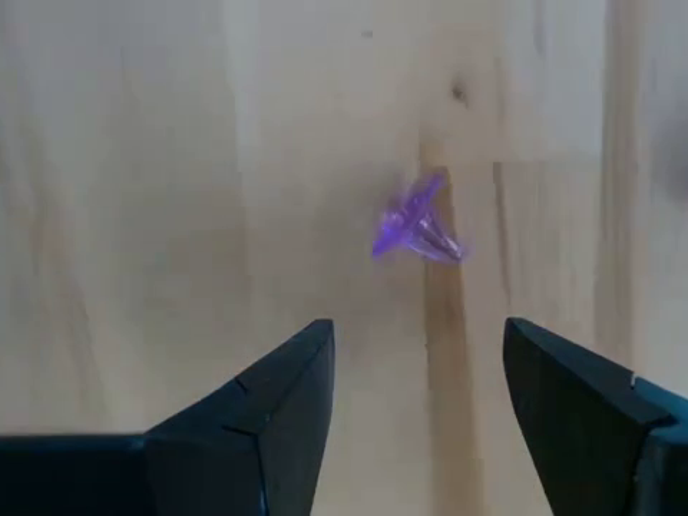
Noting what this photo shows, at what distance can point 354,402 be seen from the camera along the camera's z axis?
0.127m

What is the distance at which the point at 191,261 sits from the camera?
124 mm

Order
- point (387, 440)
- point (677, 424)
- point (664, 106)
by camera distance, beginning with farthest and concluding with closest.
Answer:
1. point (387, 440)
2. point (664, 106)
3. point (677, 424)

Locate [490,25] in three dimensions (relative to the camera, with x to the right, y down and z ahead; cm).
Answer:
(3.4, -5.4, 10.4)

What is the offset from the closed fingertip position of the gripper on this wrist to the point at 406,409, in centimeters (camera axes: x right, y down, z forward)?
(-0.2, 2.3, 1.9)

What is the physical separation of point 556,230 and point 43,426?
15.2cm

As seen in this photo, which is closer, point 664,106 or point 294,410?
point 294,410

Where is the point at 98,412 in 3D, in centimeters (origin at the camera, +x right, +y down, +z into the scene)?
(-6.9, 4.3, 13.6)

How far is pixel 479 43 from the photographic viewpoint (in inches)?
4.15

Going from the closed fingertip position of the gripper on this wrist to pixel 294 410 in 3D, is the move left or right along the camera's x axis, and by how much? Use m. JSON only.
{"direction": "left", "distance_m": 0.027}

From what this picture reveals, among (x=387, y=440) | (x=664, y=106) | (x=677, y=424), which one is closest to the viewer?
(x=677, y=424)

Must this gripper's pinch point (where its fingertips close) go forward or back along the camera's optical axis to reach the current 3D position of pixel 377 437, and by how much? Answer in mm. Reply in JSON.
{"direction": "forward", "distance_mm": 21}

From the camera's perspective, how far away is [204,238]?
122mm

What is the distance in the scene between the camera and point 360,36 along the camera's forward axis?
10.8 cm

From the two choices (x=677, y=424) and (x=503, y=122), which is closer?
(x=677, y=424)

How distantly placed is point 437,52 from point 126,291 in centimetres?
10.0

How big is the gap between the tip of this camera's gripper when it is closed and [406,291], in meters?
0.016

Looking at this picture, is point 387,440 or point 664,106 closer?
point 664,106

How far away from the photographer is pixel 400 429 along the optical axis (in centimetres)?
12.8

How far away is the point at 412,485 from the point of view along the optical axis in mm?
131

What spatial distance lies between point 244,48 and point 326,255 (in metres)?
0.053

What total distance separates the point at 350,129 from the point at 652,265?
0.083 meters

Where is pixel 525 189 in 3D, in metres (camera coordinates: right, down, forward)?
(0.045, -0.017, 0.111)

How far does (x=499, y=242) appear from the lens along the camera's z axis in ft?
0.375

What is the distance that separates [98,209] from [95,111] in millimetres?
24

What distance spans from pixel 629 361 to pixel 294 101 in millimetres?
109

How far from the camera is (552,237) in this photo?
11.2cm
